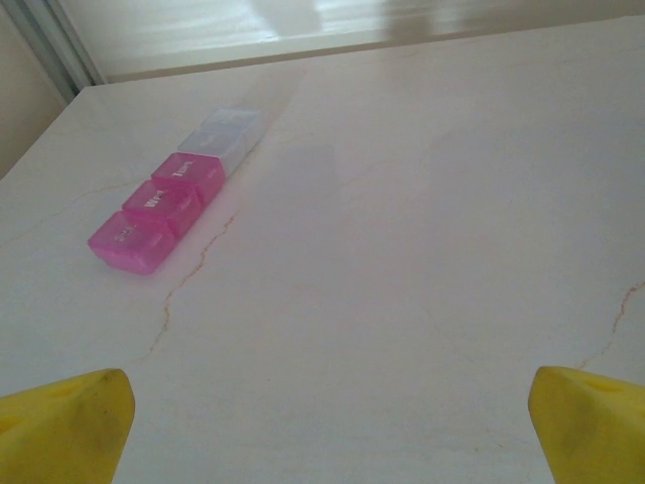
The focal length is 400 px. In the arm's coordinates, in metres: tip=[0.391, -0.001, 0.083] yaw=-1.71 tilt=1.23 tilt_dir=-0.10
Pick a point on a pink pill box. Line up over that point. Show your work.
Pink pill box: at (172, 202)
Where the gripper would land: (351, 474)
Error right in the image ≈ -0.099 m
Error up in the image ≈ 0.144 m
Image right, in the arm's axes = (cos(yaw), sin(yaw)) = (cos(-1.71), sin(-1.71)) = (-0.139, -0.990)
Image up, in the arm's axes = (-sin(yaw), cos(yaw)) = (0.990, -0.139)
Move = error right · image right + error up · image up = -0.099 · (-0.139, -0.990) + 0.144 · (0.990, -0.139) = (0.156, 0.078) m
New position = tip + move = (0.391, -0.001) + (0.156, 0.078) = (0.547, 0.077) m
Distance to move = √(0.156² + 0.078²) = 0.174 m
Lined up before moving (within 0.02 m)? 0.174 ≥ 0.02, so no
